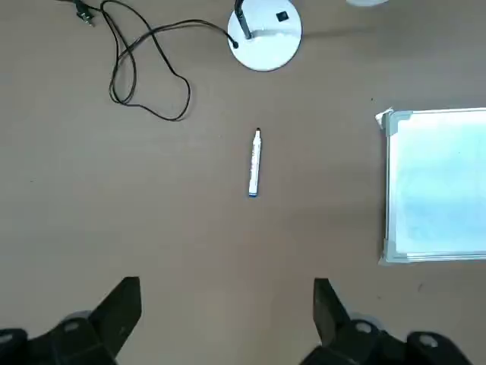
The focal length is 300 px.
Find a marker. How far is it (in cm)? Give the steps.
Location: (254, 164)
Endpoints: (252, 197), (258, 127)
Size in pixels = √((258 − 252)² + (197 − 127)²) = 70 px
Actual size ≈ 13.8 cm
Depth = focal length × actual size ÷ size in pixels = 300 × 13.8 ÷ 70 = 59.1 cm
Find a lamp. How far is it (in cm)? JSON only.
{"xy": [264, 33], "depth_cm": 54.7}
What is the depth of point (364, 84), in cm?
55.8
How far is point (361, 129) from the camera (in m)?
0.569
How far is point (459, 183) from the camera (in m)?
0.564
